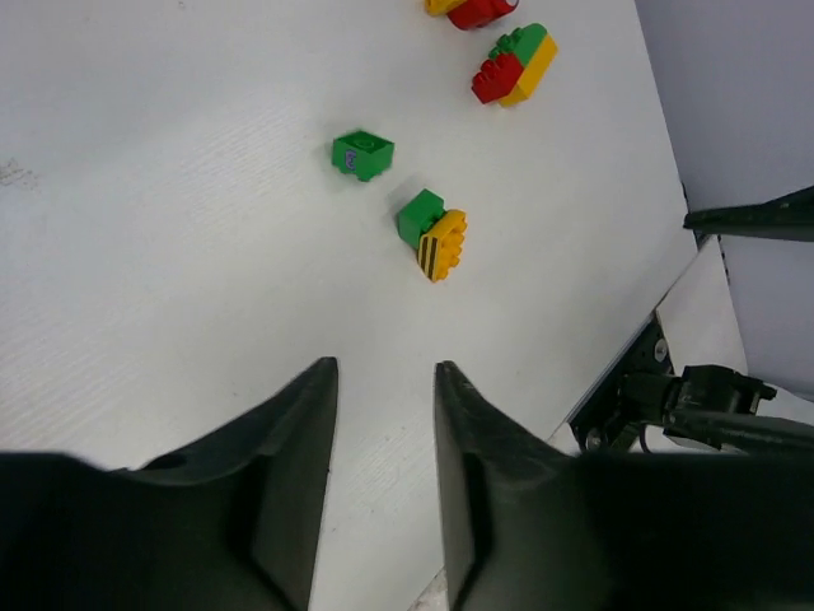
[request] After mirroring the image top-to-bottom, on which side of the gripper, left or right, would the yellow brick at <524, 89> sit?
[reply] right
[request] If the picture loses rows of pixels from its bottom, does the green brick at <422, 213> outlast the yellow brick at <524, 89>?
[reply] no
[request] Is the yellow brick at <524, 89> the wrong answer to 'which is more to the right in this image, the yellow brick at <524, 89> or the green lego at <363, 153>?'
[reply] no
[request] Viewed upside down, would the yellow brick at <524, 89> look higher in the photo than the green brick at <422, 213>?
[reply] no
